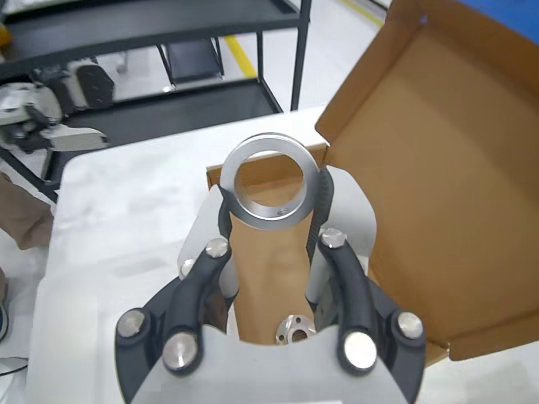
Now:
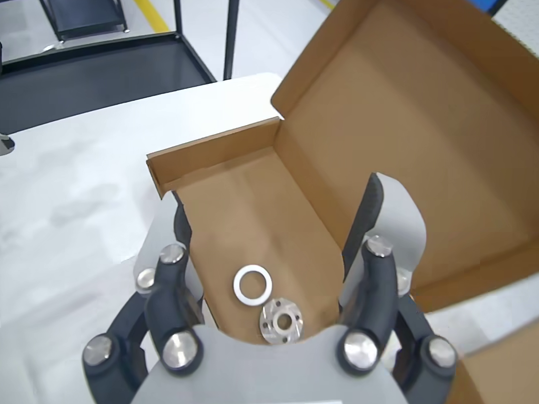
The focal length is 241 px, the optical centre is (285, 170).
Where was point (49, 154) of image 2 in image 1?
[140, 160]
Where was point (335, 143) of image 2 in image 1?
[375, 169]
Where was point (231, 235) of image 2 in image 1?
[264, 248]
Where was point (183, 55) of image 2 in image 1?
[261, 95]
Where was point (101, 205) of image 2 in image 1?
[167, 203]
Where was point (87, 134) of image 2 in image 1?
[170, 148]
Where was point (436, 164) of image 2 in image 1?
[482, 193]
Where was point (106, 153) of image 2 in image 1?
[180, 164]
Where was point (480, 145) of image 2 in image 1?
[533, 172]
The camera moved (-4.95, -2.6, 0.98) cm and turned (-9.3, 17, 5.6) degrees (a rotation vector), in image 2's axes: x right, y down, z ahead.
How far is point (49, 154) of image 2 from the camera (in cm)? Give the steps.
In image 1: (140, 160)
Lens distortion: too large to triangulate
Depth by eye ≈ 31.9 cm
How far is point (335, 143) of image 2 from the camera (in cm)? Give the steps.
In image 1: (375, 169)
Lens distortion: small
Without the rotation = (375, 169) rotated by (9.3, -17, -5.6) degrees = (298, 126)
Shift in x = 298 - 335 = -37 px
Pixels from centre = 298 - 285 = 13 px
Depth = (focal length * move right - pixels from centre * move ahead) / shift = (241 * (-4.95) - 13 * 0.98) / (-37) = (-1192.95 - 12.74) / (-37) = -1205.69 / (-37) = 32.6 cm
